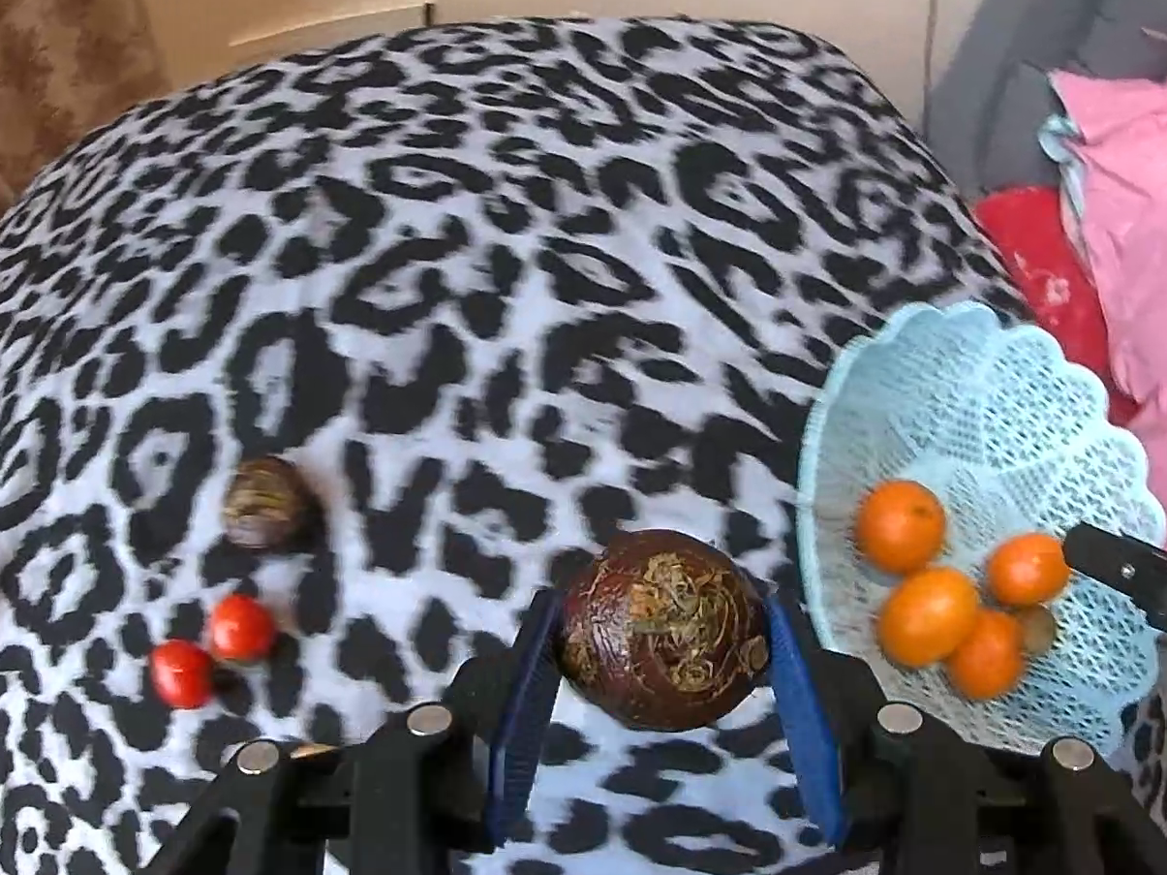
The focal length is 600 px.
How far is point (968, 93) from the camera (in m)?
1.024
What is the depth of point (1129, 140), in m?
0.782
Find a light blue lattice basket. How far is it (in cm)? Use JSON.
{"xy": [979, 411], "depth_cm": 27.5}
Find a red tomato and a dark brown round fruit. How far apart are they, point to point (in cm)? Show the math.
Red tomato: at (177, 664), depth ≈ 16.0 cm
Dark brown round fruit: at (661, 620), depth ≈ 10.3 cm
Gap across the image ≈ 19.1 cm
Depth gap = 16.0 − 10.3 = 5.7 cm
Straight-line distance = √(gap across the image² + depth gap²) = √(19.1² + 5.7²) = 19.9 cm
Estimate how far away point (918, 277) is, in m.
0.318
